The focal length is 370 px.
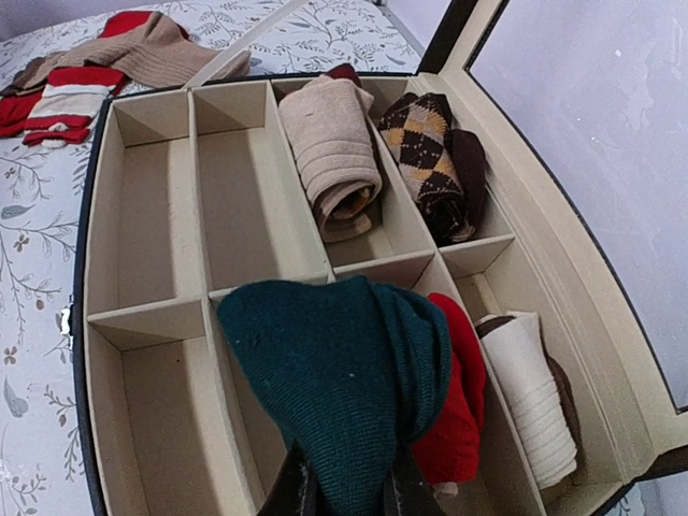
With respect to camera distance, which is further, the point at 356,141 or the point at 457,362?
the point at 356,141

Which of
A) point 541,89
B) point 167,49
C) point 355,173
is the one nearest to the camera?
point 355,173

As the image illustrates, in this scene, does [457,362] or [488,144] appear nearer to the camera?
[457,362]

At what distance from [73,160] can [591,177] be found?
0.386 m

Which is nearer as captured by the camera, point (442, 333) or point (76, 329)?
point (442, 333)

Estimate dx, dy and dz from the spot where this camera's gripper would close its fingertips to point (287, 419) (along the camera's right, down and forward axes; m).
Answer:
(-0.014, -0.018, -0.022)

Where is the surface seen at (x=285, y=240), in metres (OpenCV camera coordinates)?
(-0.036, -0.009, 0.217)

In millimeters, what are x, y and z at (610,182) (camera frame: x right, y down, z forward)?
(171, -48, 191)

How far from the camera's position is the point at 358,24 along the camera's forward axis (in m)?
0.430

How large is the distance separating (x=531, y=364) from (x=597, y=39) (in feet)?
0.668

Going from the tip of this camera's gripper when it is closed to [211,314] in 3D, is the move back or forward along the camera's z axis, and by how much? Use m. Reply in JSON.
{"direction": "forward", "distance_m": 0.056}

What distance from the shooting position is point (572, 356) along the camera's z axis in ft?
0.548

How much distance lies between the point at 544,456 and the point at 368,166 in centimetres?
17.5

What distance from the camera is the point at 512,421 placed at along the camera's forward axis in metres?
0.143

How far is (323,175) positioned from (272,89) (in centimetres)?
9.9

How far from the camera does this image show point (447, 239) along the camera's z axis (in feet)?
0.701

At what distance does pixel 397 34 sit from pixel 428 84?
0.755 feet

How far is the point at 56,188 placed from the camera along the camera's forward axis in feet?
0.710

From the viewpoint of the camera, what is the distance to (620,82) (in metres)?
0.165

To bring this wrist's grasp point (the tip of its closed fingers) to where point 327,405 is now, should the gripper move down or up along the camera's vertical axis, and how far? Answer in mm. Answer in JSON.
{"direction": "up", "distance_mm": 22}

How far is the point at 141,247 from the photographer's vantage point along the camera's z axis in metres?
0.199

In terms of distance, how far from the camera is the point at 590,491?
0.141 m

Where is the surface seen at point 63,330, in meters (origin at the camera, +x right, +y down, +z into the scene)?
(-0.166, 0.044, 0.169)

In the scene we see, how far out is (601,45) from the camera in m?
0.167

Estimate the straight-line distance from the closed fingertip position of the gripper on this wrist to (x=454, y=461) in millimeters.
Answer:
61

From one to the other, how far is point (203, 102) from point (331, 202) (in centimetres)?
13.2

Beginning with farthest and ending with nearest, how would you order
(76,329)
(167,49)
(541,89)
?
(167,49) > (541,89) > (76,329)
